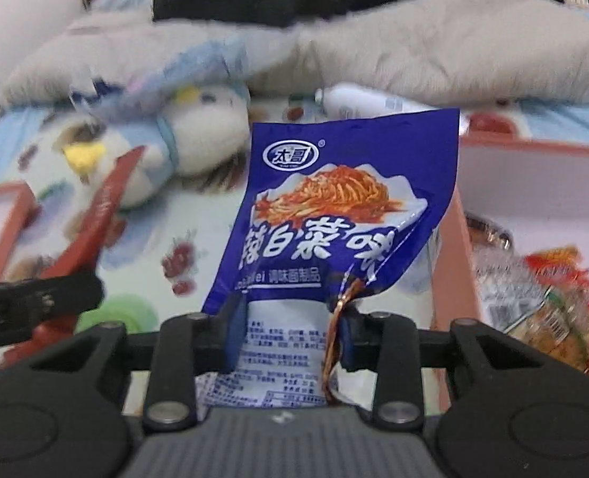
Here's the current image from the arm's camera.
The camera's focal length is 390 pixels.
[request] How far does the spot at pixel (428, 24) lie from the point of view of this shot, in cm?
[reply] 60.7cm.
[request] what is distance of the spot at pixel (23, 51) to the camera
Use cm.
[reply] 116.5cm.
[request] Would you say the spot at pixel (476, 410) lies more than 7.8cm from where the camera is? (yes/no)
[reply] No.
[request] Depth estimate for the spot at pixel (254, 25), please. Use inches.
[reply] 26.0in.
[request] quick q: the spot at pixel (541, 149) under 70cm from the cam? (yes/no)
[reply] Yes.
